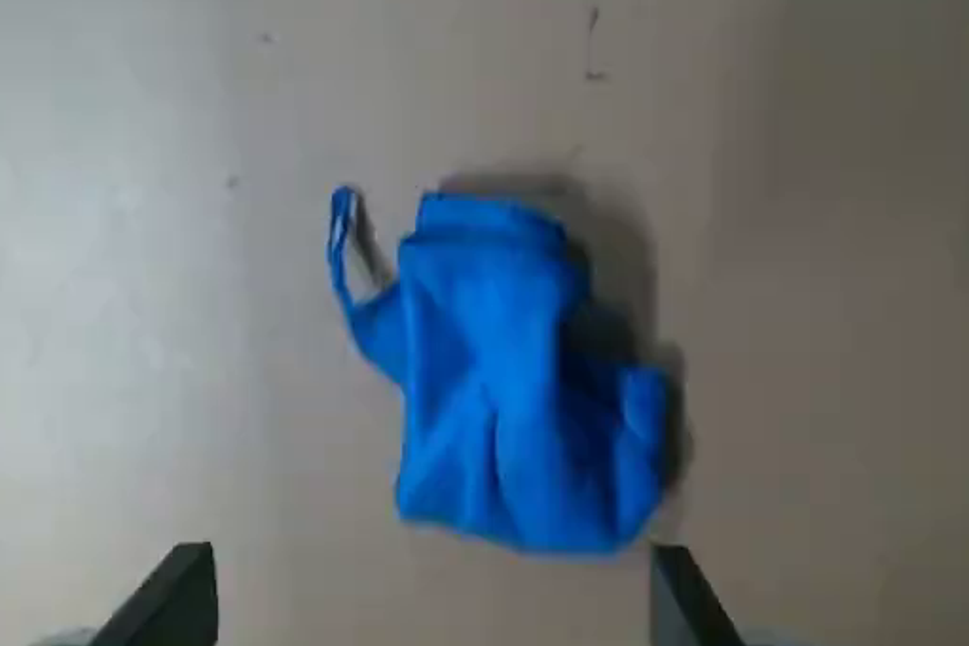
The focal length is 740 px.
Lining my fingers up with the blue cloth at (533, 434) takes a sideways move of three centimetres right.
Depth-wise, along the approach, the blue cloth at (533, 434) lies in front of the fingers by eleven centimetres.
